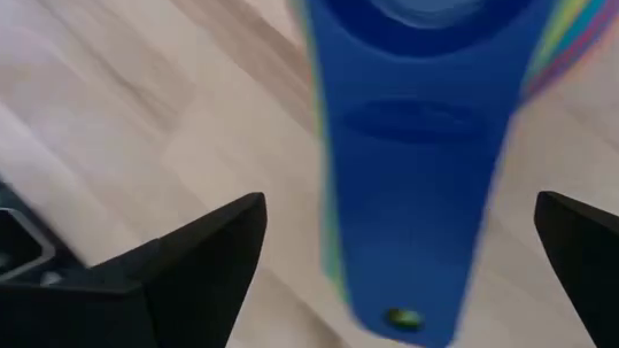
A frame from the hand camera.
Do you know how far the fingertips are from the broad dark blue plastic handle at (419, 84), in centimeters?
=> I estimate 4.6 centimeters.
